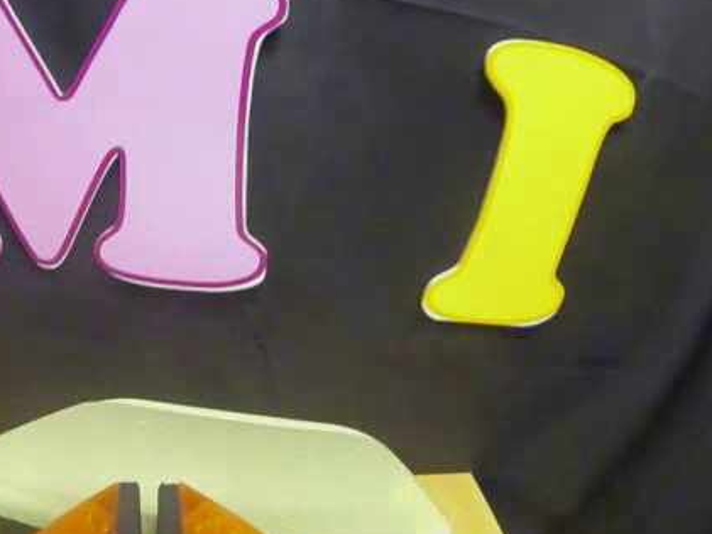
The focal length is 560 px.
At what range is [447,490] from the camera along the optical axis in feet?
2.16

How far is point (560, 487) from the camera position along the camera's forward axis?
71.1cm

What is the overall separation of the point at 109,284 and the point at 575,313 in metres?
0.47

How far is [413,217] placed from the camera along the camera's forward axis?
1.507 feet

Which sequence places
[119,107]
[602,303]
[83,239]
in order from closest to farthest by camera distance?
[119,107] → [83,239] → [602,303]

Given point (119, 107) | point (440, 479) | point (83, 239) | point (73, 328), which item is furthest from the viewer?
point (440, 479)

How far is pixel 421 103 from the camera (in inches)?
16.41

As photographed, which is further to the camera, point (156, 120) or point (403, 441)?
point (403, 441)

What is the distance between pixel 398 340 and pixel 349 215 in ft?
0.50

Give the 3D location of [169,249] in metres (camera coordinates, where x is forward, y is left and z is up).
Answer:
(0.424, 0.151, 0.017)

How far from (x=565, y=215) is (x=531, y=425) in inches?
11.90

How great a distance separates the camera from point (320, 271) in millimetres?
465

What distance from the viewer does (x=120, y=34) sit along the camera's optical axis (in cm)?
34.1

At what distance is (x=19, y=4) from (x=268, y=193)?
0.26 metres

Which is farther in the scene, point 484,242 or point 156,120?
point 484,242

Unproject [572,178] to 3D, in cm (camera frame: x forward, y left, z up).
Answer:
(47.1, -20.9, 8.7)

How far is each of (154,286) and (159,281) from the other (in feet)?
0.03

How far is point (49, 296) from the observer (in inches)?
16.86

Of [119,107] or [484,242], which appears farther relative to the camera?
[484,242]

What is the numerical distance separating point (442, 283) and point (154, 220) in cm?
26.0

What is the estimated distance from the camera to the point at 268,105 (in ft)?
1.28

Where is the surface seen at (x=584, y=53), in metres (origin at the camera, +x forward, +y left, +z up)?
(0.421, -0.225, 0.203)

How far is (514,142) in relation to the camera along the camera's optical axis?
44.4cm
